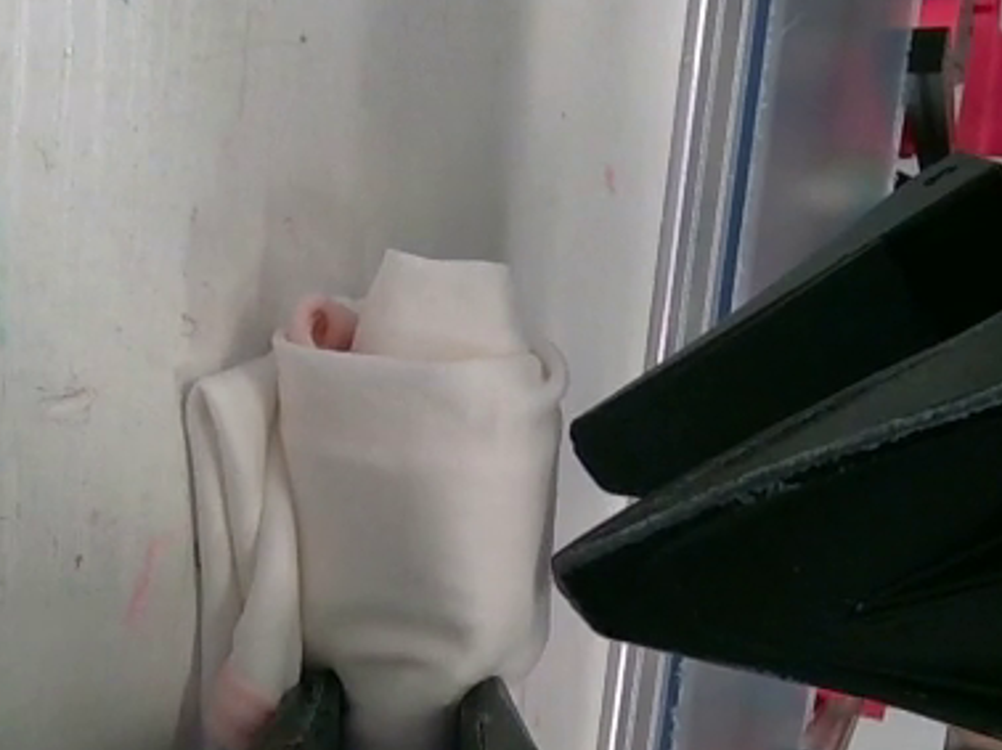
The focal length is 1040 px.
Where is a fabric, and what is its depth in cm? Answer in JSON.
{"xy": [372, 459], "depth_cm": 12.3}
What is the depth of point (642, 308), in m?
0.28
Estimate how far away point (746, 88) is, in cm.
33.3
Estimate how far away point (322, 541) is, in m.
0.13
